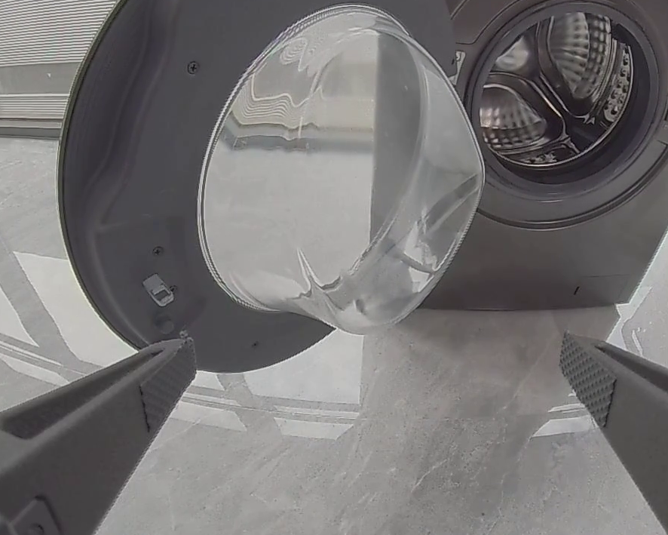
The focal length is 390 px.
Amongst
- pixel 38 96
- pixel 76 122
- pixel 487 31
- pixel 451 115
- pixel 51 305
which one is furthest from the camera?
pixel 38 96

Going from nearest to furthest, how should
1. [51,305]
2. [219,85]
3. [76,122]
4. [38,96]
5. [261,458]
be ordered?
[76,122]
[219,85]
[261,458]
[51,305]
[38,96]

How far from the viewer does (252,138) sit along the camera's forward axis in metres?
0.260

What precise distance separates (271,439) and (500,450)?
1.183 feet

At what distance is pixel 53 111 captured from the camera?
1.397m

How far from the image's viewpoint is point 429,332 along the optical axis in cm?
78.6

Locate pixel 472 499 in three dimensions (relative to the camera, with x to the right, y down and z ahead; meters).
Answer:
(0.194, 0.359, 0.557)

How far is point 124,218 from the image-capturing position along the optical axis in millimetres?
231

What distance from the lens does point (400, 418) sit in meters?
0.663

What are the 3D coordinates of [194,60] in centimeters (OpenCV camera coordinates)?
(-8.5, -11.5, 20.1)

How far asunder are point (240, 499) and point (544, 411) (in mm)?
506

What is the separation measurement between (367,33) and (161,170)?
0.628 feet

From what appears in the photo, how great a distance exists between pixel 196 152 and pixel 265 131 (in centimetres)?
5.2

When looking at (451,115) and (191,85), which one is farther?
(451,115)

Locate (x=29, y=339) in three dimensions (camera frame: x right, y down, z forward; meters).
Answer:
(-0.639, 0.190, 0.750)

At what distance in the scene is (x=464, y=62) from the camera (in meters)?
0.461

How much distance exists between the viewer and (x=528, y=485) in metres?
0.560

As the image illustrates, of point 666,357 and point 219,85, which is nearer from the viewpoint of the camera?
point 219,85

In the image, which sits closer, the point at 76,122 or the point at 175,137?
the point at 76,122

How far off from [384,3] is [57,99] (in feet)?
5.486

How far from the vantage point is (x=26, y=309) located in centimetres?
80.5

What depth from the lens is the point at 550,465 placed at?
1.892 feet

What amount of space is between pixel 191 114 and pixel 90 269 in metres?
0.121
